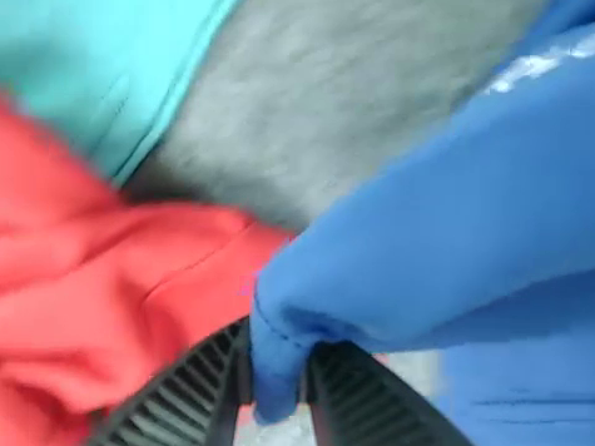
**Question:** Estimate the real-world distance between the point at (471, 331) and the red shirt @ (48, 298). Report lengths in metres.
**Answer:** 0.121 m

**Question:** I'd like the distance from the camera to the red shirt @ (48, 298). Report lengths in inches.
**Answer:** 6.1 in

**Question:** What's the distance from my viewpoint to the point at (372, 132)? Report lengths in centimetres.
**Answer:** 18.4 cm

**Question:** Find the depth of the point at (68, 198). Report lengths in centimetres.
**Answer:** 16.0 cm

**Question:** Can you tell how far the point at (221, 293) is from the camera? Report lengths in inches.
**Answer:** 6.9 in

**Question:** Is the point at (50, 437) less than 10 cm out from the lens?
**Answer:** no

